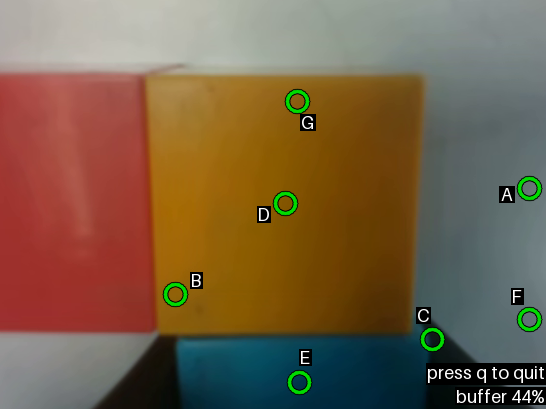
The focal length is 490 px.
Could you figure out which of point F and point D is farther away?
point F
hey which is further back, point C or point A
point A
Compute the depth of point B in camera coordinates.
8.4 centimeters
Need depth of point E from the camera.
8.8 centimeters
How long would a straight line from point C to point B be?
5.1 centimeters
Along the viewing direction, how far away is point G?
7.6 centimeters
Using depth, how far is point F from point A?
3.6 centimeters
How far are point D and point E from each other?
3.3 centimeters
